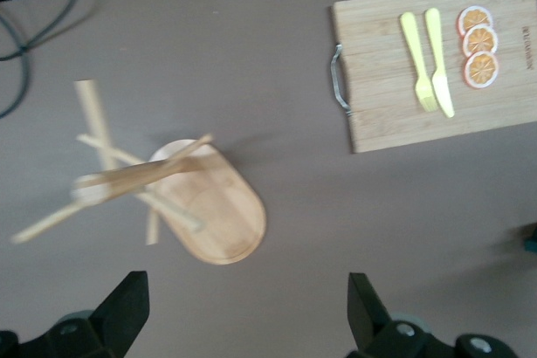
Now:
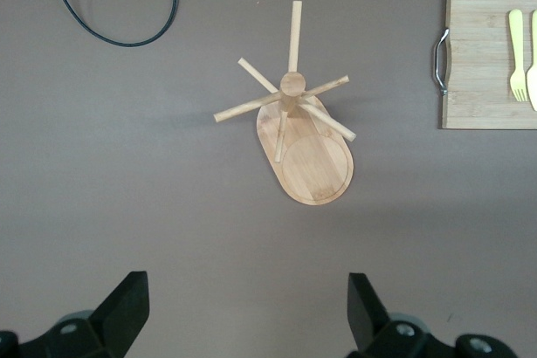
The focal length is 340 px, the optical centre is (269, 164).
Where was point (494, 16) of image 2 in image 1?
[386, 22]
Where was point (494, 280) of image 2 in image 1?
[442, 304]
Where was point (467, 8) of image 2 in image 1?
[355, 18]
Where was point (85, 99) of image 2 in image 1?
out of view
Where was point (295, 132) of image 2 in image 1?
[192, 187]
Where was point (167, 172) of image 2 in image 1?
[57, 257]
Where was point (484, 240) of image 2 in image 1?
[423, 264]
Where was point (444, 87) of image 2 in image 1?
[347, 108]
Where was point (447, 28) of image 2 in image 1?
[339, 43]
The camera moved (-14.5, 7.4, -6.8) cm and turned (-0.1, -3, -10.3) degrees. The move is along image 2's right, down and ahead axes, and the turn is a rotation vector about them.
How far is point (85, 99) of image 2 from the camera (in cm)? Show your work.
In image 1: out of view, so can't triangulate
Estimated depth: about 61.9 cm
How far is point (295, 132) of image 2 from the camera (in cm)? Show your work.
In image 1: (192, 187)
Lens distortion: small
With the camera's turn undone = (192, 187) rotated by (0.1, 3, 10.3) degrees = (208, 174)
Parallax in x = 208 - 295 = -87 px
Pixels from centre = 208 - 269 = -61 px
Depth = (focal length * move right - pixels from centre * move ahead) / parallax = (340 * (-14.5) - (-61) * (-6.8)) / (-87) = (-4930 - 414.8) / (-87) = -5344.8 / (-87) = 61.4 cm
